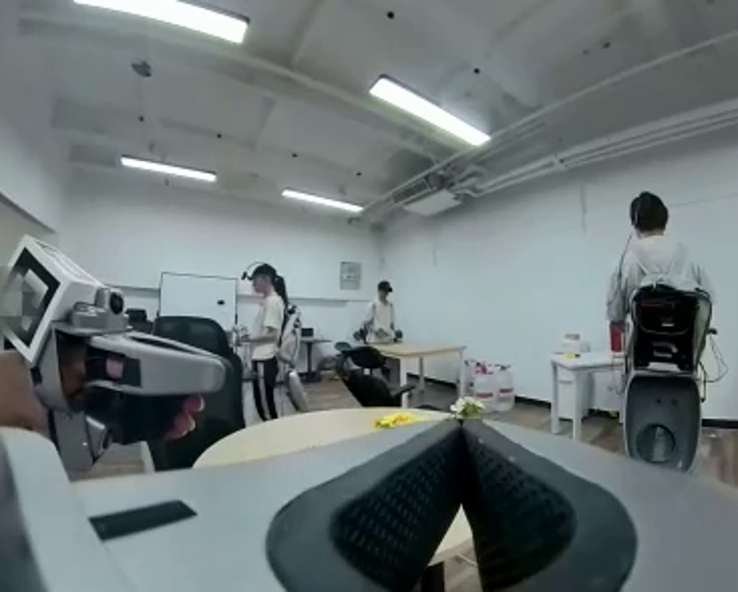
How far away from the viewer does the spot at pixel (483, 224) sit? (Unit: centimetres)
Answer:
422.9
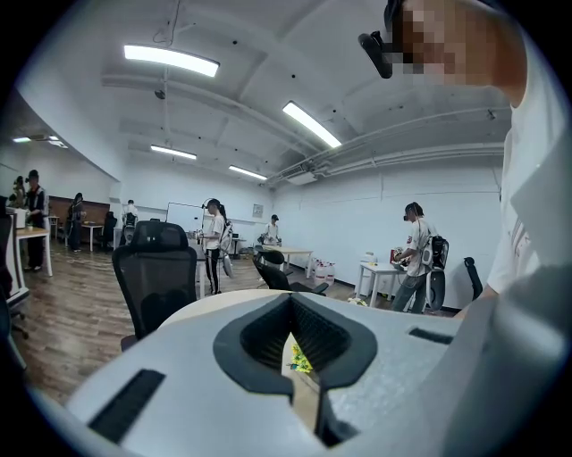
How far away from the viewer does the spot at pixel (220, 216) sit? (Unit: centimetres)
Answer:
198.1
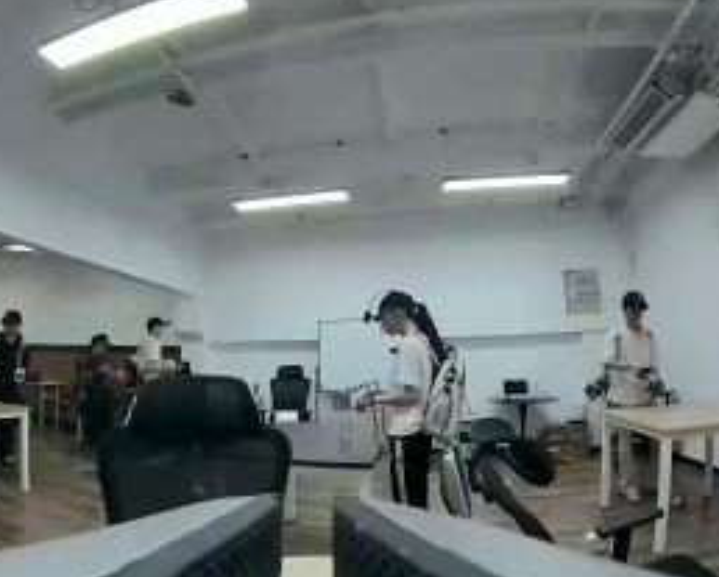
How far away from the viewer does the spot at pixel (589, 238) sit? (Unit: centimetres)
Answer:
532.0
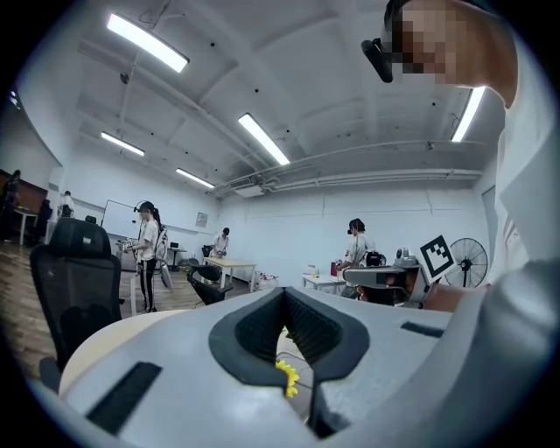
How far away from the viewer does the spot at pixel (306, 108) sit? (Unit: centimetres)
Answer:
209.1
